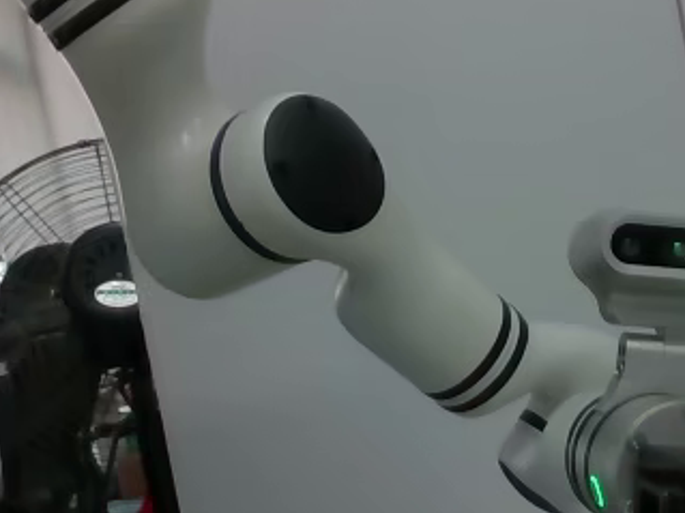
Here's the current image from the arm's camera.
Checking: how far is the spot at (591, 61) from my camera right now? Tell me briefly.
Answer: Somewhere near 81.8 cm.
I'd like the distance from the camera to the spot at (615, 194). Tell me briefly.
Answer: Around 82.2 cm.
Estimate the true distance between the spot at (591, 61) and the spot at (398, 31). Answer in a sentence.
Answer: My estimate is 12.5 cm.
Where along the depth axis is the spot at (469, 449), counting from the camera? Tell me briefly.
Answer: Approximately 87.4 cm.
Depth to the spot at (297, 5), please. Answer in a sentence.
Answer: The depth is 84.2 cm.
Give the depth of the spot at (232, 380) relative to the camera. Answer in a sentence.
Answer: It's about 89.1 cm away.
